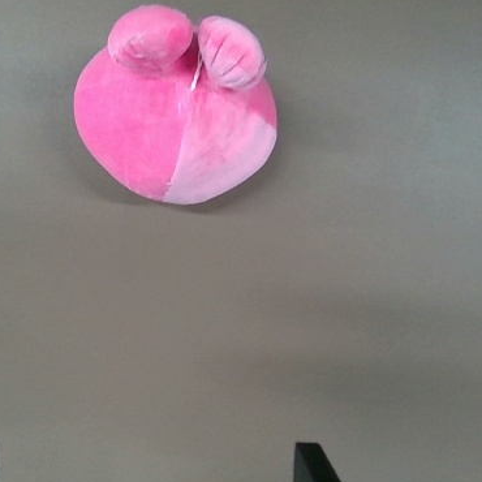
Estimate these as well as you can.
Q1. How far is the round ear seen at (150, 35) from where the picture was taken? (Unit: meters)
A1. That's 0.332 meters.

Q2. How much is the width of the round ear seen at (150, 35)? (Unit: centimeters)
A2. Probably around 5.1 centimeters.

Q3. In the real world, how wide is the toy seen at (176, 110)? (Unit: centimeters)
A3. Close to 18.0 centimeters.

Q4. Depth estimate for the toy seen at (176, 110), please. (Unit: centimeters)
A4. 38.9 centimeters, roughly.

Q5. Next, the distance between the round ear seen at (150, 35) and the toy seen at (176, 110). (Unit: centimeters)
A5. 6.6 centimeters or so.

